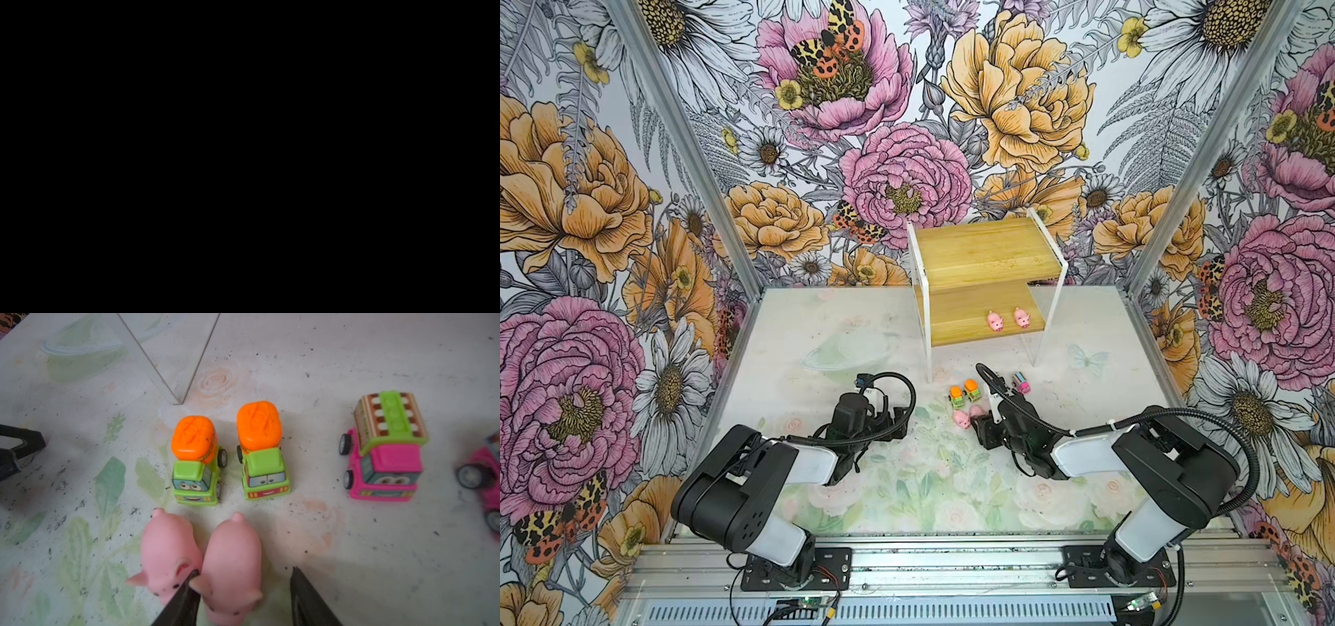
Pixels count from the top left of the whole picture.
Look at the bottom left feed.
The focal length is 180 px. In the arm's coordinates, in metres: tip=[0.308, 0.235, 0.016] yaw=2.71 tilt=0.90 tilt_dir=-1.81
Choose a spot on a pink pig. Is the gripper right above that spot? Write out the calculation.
Pink pig: at (232, 557)
Where the gripper would land: (243, 578)
Error right in the picture ≈ -0.002 m
Error up in the picture ≈ 0.009 m
Picture right, in the arm's axes = (cos(yaw), sin(yaw)) = (cos(2.71), sin(2.71)) = (-0.908, 0.418)
Picture up, in the arm's axes = (-sin(yaw), cos(yaw)) = (-0.418, -0.908)
Move = error right × picture right + error up × picture up = -0.002 × (-0.908, 0.418) + 0.009 × (-0.418, -0.908) = (-0.002, -0.009) m
Target = tip + move = (0.308, 0.235) + (-0.002, -0.009) = (0.306, 0.226) m
Length of the move = √((-0.002)² + (-0.009)²) = 0.009 m
Lined up (within 0.02 m)? 0.009 < 0.02, so yes
